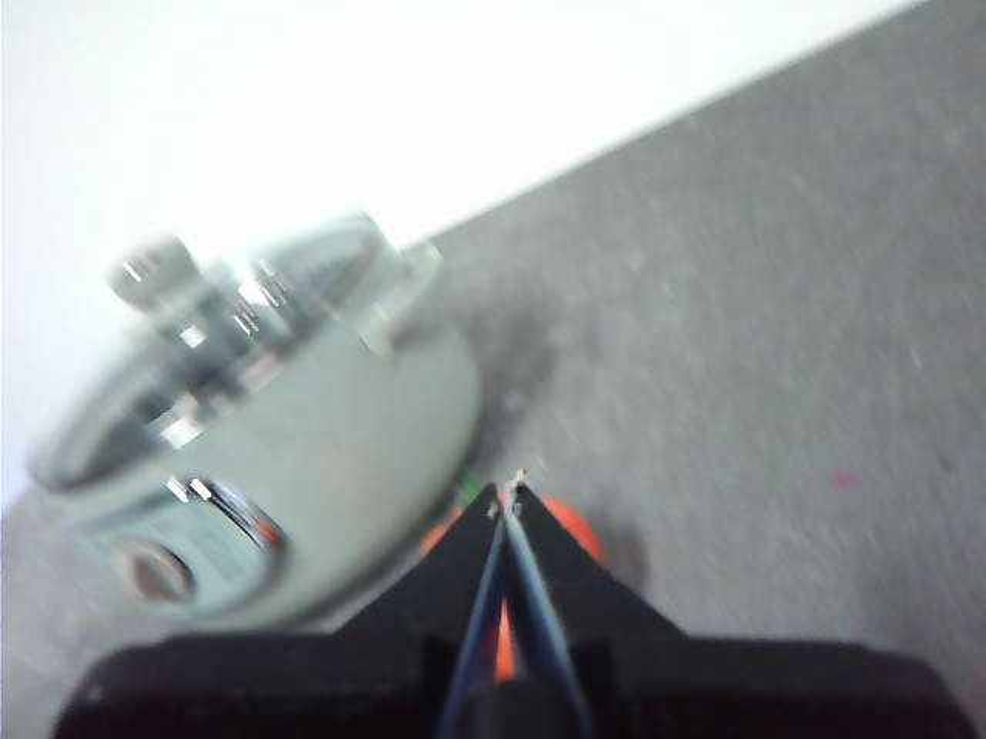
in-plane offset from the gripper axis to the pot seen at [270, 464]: left by 4.4 inches, then down by 3.5 inches
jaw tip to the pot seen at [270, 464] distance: 8.9 inches
